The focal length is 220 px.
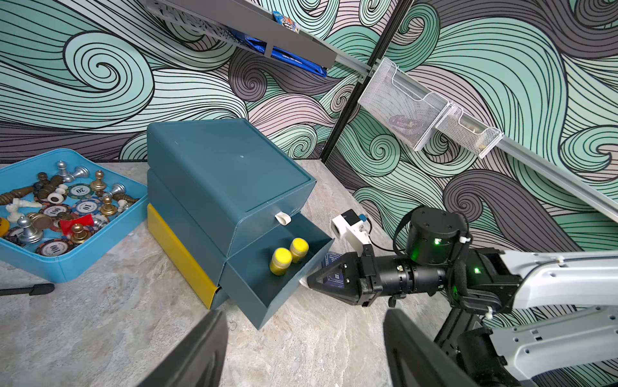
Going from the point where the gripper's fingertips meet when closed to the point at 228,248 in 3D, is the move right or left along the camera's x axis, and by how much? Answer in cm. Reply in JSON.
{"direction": "left", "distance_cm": 9.9}

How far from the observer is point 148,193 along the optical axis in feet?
1.198

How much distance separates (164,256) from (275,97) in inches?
20.23

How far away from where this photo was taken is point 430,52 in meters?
0.649

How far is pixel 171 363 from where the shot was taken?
0.064 m

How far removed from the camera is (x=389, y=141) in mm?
771

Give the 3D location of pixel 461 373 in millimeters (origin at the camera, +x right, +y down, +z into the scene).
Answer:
(44, 47, 61)

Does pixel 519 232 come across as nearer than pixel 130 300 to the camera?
No

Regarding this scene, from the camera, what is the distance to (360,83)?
2.617ft

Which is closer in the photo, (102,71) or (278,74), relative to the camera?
(102,71)

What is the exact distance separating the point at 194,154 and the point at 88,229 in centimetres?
25.3

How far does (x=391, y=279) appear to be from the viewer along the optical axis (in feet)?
1.048

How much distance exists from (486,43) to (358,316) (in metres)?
0.723

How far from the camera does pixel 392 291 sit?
32.2cm

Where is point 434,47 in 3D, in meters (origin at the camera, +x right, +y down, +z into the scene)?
(0.383, -0.414, 0.641)

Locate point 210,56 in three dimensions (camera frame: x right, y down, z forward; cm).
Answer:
(-22.9, -31.5, 51.9)

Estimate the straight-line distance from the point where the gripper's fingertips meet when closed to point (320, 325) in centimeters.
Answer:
39.6

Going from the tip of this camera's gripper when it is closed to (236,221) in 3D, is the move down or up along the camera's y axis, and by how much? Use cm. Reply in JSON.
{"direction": "up", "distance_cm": 2.3}

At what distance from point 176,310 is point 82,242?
191 millimetres

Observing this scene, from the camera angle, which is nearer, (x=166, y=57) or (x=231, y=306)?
(x=231, y=306)

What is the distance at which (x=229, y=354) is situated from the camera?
347mm

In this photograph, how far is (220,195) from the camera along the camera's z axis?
0.264 m

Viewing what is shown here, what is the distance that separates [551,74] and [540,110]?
0.237 ft

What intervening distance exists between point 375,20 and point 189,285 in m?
0.848

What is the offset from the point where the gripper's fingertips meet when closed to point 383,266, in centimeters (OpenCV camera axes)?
(11.8, 4.9, 23.2)

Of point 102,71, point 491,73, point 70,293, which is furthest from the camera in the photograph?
point 491,73

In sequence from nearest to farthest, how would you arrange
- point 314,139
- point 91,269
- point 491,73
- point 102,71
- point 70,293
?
point 70,293 < point 91,269 < point 102,71 < point 491,73 < point 314,139
